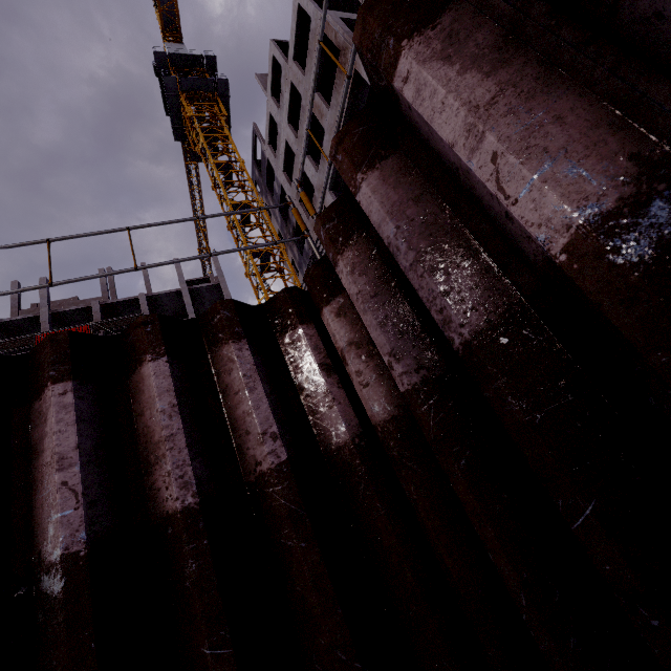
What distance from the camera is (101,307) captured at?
107ft

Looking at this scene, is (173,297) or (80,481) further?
(173,297)

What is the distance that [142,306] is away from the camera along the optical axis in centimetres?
3306

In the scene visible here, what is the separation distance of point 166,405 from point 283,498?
2.85ft

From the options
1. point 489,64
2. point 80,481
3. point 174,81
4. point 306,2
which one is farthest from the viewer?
point 174,81

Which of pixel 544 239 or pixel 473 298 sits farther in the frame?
pixel 473 298

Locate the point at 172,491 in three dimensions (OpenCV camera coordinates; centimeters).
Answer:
(-86, 82, 176)

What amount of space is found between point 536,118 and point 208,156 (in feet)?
106

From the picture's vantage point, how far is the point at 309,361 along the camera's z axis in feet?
7.73

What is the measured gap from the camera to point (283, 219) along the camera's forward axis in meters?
31.7

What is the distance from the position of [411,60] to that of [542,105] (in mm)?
498

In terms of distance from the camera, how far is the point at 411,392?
163 centimetres

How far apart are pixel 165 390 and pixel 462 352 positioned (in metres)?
1.70

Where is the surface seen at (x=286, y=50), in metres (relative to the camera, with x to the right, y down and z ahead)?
(-3.71, -21.66, 25.53)

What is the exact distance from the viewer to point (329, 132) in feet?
66.3

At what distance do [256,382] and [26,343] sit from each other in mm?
36200

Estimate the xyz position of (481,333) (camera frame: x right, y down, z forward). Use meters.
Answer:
(0.52, -0.01, 1.18)

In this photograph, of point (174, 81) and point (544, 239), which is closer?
point (544, 239)

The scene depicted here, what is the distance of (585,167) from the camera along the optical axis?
0.81 metres

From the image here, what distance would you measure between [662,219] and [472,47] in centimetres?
75

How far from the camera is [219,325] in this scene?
2.36 metres

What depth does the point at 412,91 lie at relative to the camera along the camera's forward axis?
1162 mm

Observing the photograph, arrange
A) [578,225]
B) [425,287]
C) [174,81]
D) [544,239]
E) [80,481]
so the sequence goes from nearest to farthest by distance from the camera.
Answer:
[578,225]
[544,239]
[425,287]
[80,481]
[174,81]
